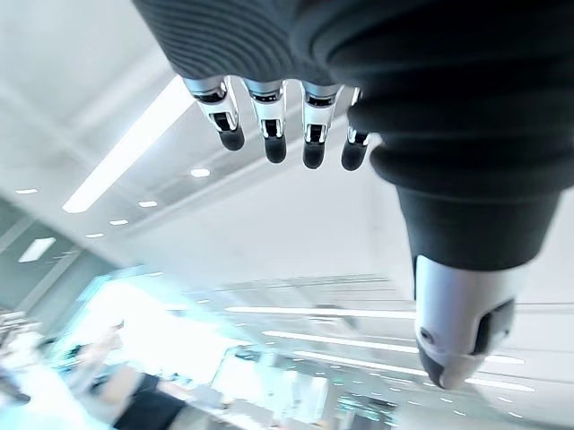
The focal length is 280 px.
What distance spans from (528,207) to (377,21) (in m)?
0.042

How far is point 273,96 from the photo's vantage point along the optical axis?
0.415 ft

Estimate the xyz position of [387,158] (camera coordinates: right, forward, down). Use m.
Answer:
(0.020, 0.061, -0.016)

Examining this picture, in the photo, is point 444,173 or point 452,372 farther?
point 452,372

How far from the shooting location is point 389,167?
6.1 centimetres

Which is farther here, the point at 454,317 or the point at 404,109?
the point at 454,317

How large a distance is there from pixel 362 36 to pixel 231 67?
3.7 centimetres

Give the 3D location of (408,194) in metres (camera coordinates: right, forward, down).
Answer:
(0.025, 0.061, -0.008)

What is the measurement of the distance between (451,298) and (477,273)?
0.036 feet

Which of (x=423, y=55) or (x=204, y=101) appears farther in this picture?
(x=204, y=101)

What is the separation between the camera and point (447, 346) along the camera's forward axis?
0.078m

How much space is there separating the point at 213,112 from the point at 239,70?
6.7 centimetres

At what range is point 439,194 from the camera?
2.20 inches

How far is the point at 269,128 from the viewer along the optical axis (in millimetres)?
160

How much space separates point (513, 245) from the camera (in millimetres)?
57

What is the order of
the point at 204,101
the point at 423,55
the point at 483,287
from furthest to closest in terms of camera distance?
the point at 204,101, the point at 483,287, the point at 423,55

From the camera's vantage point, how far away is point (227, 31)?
0.060 m

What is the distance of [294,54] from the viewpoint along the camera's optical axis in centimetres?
6.1

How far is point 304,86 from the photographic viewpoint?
13.0 centimetres

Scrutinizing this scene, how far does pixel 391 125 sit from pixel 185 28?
0.161ft

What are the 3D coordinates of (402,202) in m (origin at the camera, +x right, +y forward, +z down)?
(0.025, 0.065, -0.006)

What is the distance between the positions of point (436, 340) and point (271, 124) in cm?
12.9

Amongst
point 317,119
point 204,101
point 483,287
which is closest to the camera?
point 483,287
